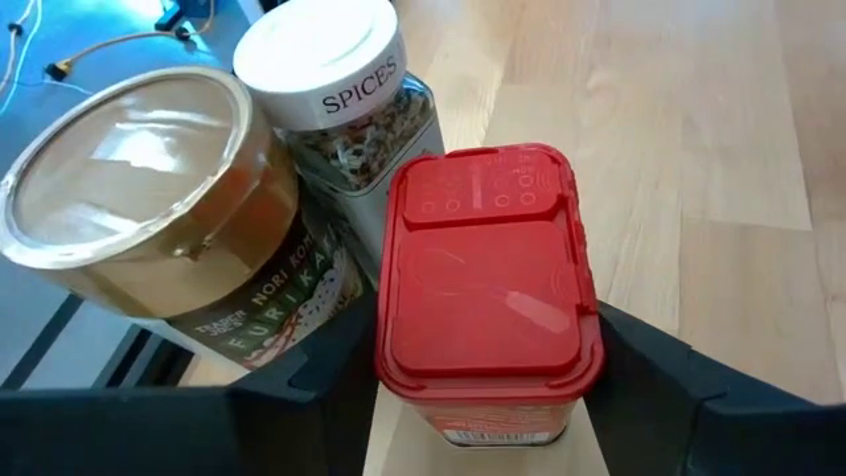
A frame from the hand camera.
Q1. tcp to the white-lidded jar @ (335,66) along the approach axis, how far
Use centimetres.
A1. 1.5 cm.

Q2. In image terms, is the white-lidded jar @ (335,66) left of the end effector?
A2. Yes.

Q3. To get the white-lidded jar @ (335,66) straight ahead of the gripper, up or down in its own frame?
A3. Up.

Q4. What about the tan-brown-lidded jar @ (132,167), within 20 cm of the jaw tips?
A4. Yes.

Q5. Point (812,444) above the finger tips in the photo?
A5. No.

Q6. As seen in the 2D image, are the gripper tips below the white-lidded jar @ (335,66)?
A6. Yes.

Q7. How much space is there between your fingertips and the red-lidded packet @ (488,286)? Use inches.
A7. 0.7 in.

